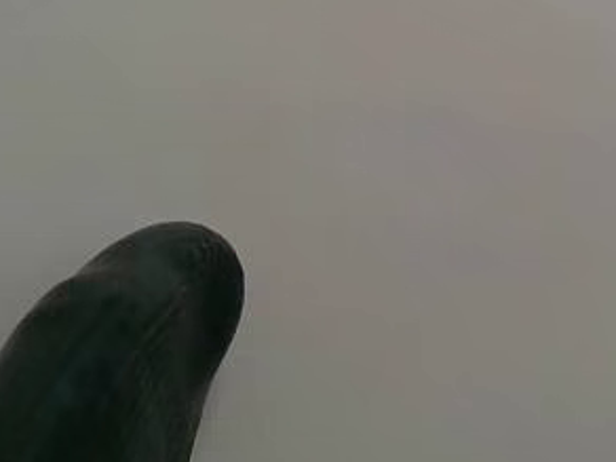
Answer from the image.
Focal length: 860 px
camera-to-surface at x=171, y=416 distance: 8.0 cm.
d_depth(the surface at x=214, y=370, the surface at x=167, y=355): 2.6 cm.
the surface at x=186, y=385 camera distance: 8.4 cm.
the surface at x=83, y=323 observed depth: 7.2 cm.
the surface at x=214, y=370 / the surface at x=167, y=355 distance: 2.7 cm.
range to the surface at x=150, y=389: 7.4 cm.
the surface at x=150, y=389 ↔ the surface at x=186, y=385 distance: 1.1 cm.
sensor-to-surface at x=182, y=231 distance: 9.8 cm.
